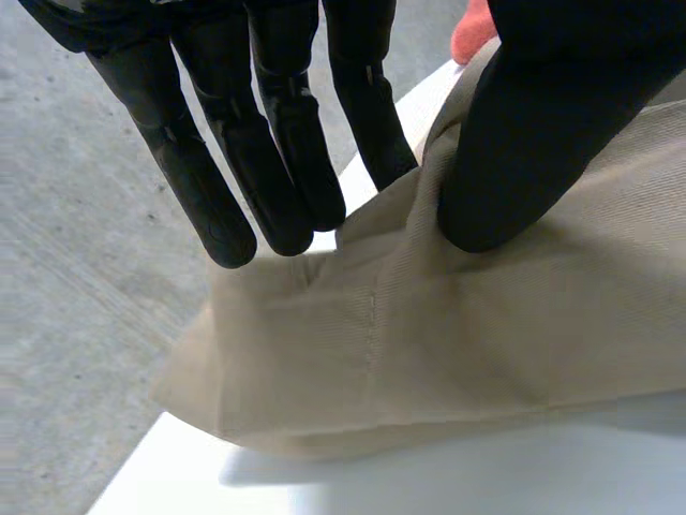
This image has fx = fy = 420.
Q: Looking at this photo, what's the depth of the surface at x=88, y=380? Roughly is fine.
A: About 410 mm
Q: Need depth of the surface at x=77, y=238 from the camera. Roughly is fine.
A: About 439 mm
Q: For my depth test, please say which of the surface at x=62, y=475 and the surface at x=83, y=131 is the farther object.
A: The surface at x=83, y=131
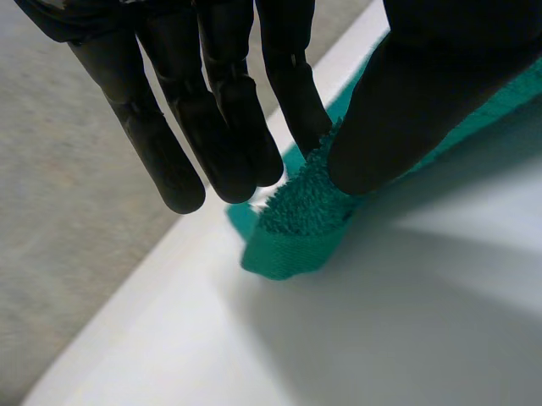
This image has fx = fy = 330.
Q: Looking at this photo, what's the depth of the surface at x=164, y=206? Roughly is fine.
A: About 474 mm
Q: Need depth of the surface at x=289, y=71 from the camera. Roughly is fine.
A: About 149 mm
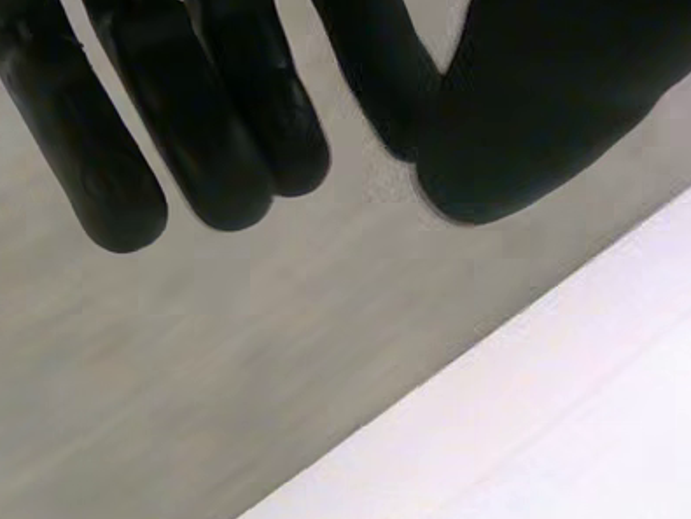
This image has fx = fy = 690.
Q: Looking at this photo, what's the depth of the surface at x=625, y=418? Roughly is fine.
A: About 387 mm
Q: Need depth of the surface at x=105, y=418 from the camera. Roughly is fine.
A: About 517 mm
